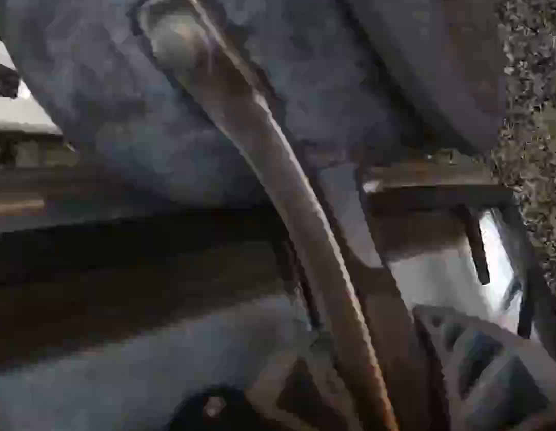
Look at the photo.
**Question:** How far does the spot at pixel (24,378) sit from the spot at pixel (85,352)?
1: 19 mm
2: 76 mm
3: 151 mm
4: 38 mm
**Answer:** 1

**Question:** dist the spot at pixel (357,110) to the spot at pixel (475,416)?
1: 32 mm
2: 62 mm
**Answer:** 2

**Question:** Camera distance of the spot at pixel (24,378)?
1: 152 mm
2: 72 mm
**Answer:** 1

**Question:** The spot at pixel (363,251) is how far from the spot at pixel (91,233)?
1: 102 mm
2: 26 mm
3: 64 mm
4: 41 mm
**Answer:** 1

